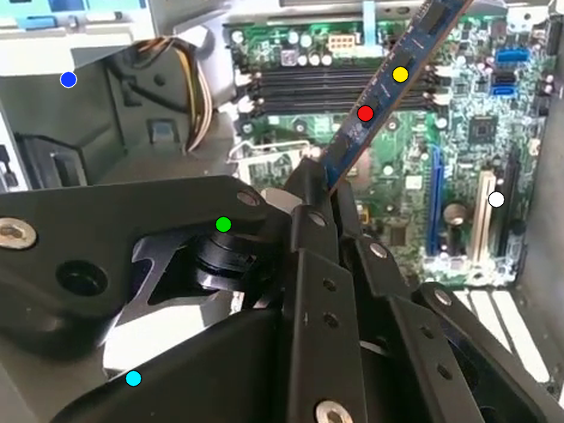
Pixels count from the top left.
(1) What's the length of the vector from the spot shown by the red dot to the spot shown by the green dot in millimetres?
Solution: ~67 mm.
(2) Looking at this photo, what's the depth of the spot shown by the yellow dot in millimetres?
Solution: ~137 mm.
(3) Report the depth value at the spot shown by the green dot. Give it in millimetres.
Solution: ~102 mm.
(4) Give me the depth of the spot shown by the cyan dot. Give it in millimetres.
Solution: ~65 mm.
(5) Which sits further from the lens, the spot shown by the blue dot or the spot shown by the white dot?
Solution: The spot shown by the white dot.
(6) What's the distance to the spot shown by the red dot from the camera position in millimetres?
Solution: ~146 mm.
